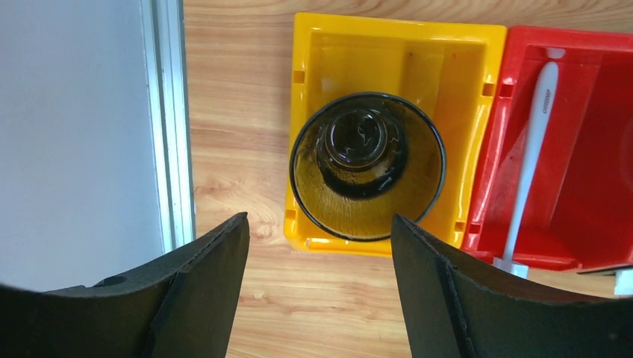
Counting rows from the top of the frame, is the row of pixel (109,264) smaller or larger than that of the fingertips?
larger

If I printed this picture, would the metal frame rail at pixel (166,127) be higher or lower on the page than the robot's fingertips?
higher

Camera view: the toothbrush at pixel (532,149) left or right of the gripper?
right

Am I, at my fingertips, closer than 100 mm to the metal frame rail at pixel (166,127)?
no

